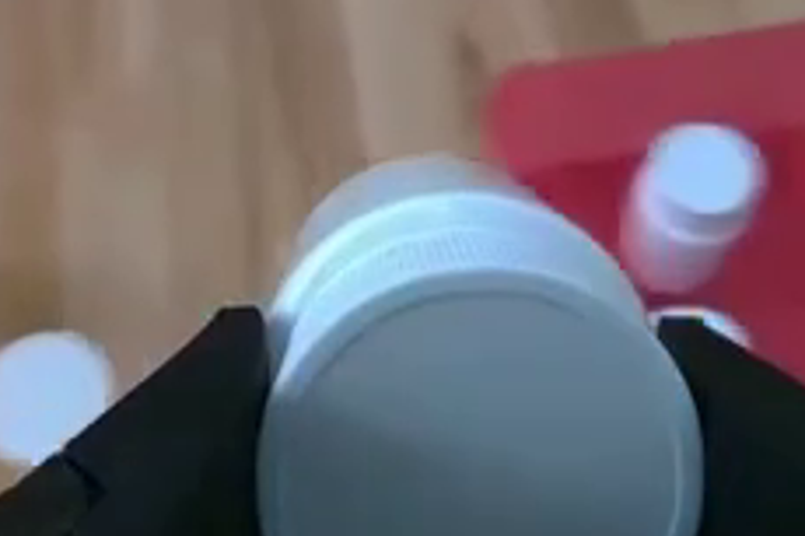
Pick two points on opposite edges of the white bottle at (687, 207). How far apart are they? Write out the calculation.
True span: about 4.1 cm
Endpoints: (636, 182), (739, 234)
Span in pixels = sqrt((739 - 636)^2 + (234 - 182)^2) = 115 px
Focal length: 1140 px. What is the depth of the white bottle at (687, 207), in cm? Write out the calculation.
Depth = focal length * true span / span in pixels = 1140 * 4.1 / 115 = 40.6 cm
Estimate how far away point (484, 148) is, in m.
0.489
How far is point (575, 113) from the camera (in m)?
0.448
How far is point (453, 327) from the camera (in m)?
0.089
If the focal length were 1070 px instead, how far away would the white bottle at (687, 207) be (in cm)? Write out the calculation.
Depth = focal length * true span / span in pixels = 1070 * 4.1 / 115 = 38.1 cm
